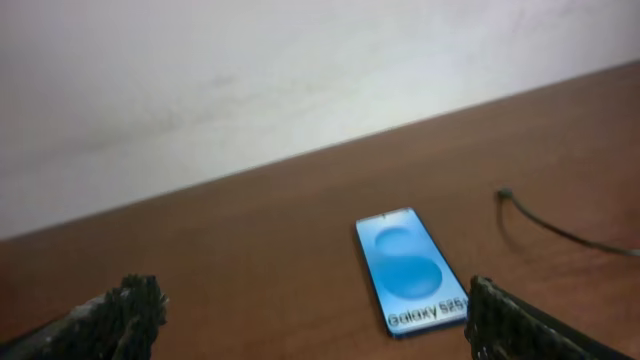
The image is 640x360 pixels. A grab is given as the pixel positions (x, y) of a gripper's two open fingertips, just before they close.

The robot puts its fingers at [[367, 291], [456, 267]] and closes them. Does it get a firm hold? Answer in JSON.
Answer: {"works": true}

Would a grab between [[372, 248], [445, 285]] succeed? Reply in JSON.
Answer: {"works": false, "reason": "too_narrow"}

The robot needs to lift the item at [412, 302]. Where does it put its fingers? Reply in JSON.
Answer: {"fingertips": [[362, 269], [450, 260]]}

